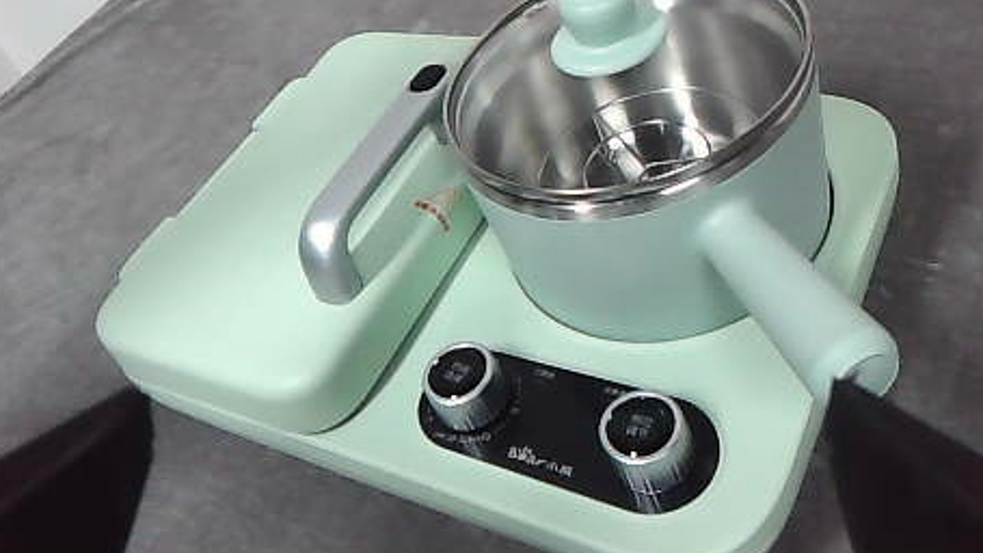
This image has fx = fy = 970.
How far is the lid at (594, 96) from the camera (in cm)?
38.6
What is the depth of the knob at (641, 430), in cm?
35.4
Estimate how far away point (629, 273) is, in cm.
38.3
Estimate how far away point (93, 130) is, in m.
0.817
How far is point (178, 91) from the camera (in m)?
0.822
